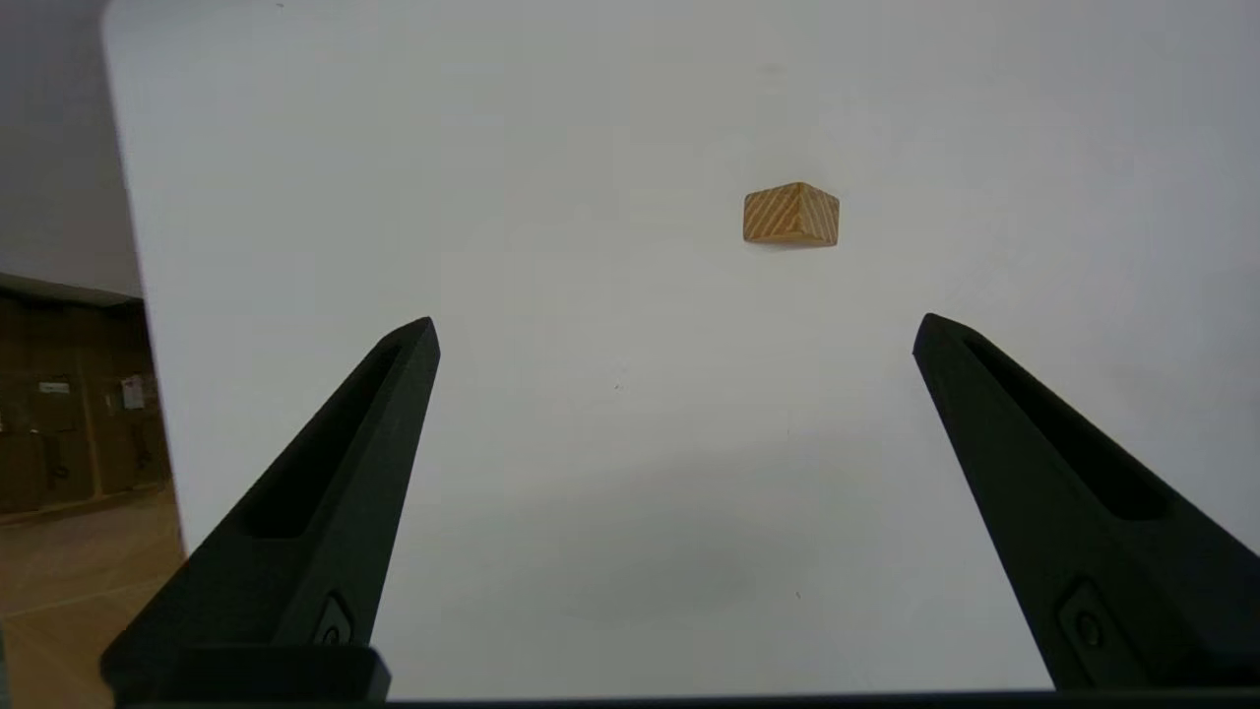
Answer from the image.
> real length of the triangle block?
5.0 centimeters
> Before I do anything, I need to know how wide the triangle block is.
3.1 centimeters
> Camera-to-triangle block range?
31.3 centimeters
